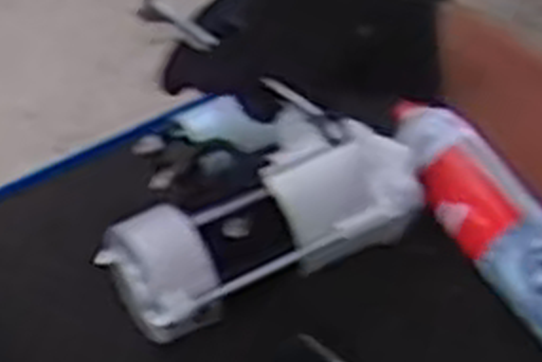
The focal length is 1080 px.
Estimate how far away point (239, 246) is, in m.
0.70
